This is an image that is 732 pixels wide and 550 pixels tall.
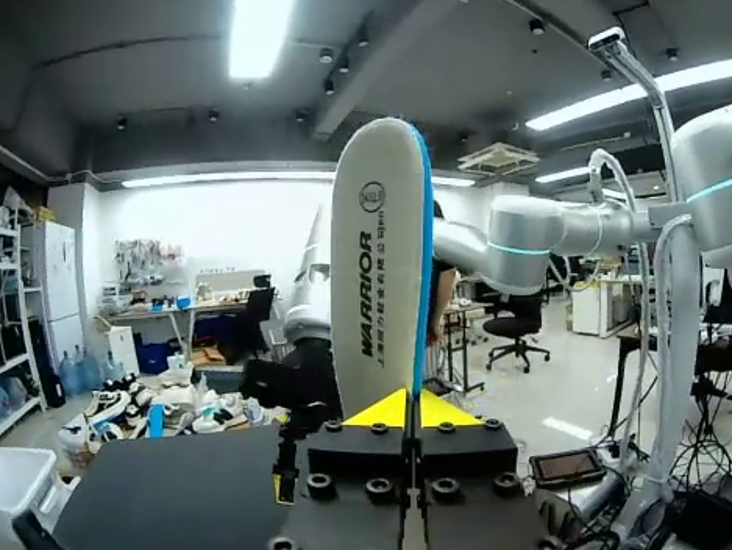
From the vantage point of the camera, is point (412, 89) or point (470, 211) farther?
point (470, 211)

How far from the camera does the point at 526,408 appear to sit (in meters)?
2.058

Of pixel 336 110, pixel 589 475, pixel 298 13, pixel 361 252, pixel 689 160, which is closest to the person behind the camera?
pixel 361 252

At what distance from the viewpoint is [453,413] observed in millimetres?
94

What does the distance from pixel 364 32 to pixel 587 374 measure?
3.818 metres

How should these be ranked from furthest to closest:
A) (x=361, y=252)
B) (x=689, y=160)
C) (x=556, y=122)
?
(x=556, y=122) → (x=689, y=160) → (x=361, y=252)

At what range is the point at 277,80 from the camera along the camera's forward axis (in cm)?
341.1

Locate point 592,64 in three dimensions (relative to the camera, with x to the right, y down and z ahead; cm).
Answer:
(272.7, -270.6, 279.1)

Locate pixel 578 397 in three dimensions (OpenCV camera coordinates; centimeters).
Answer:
(159.0, 96.0, 201.7)

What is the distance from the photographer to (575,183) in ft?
17.592

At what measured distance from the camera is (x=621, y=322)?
3580 millimetres

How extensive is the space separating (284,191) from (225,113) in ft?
5.093

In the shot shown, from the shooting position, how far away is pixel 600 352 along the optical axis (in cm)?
281.1

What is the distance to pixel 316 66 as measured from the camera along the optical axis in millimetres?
3219

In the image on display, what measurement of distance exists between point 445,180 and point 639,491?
5.781 meters

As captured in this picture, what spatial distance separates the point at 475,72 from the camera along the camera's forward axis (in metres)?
3.416

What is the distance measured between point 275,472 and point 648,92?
1090mm

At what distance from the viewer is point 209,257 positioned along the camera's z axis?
451.1 cm

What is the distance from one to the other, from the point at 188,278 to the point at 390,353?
5036 millimetres

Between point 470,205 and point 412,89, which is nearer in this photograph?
point 412,89

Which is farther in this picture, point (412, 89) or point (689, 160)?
point (412, 89)

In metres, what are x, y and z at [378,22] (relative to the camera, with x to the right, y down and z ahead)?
(0.017, -2.249, 2.325)

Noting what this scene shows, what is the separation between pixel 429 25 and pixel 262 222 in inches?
141.30
